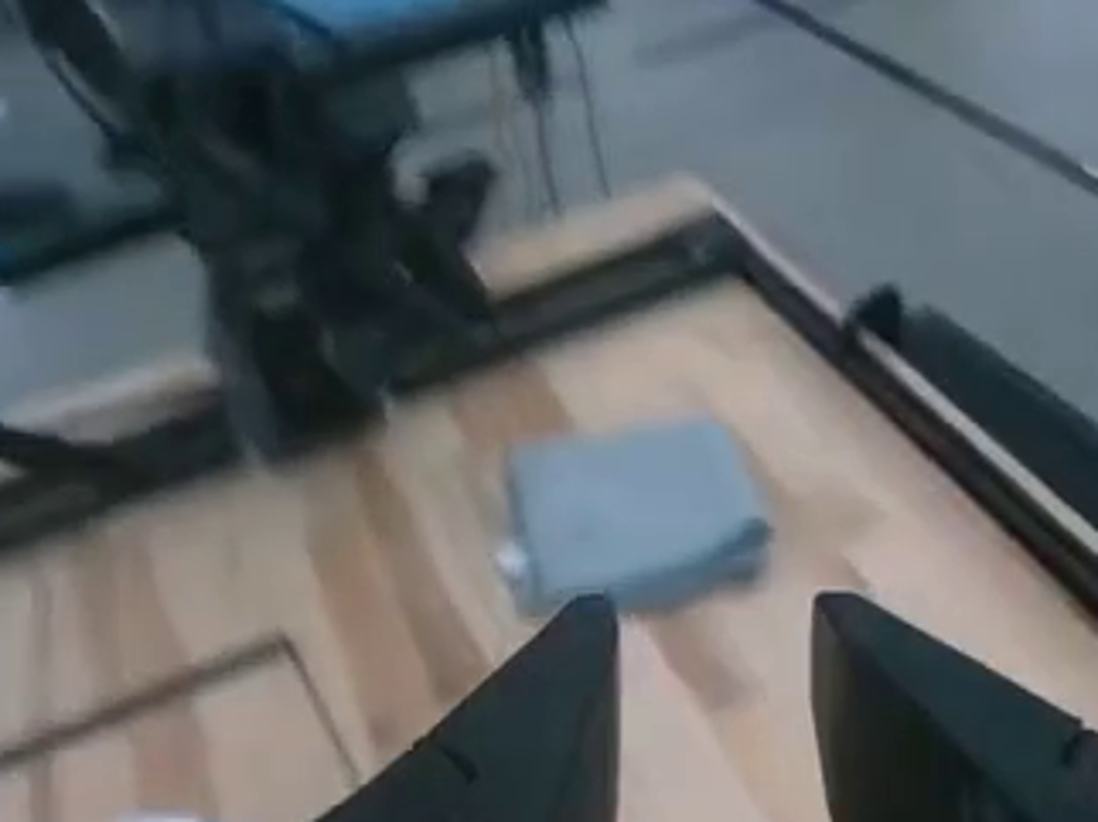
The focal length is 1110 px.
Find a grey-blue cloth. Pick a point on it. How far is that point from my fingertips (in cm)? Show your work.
Where the fingertips would meet: pixel (714, 628), depth ≈ 10.9 cm
Grey-blue cloth: pixel (639, 503), depth ≈ 72.9 cm
Ahead = object depth - fingertip depth = 72.9 - 10.9 = 62.0 cm
Right of the fingertips ≈ 1.0 cm
Down from the fingertips ≈ 2.3 cm
Straight-line distance = sqrt(ahead^2 + right^2 + down^2) = sqrt(62.0^2 + 1.0^2 + 2.3^2) = 62.1 cm
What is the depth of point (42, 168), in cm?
109.9
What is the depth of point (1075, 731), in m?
0.073
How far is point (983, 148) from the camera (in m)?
2.691
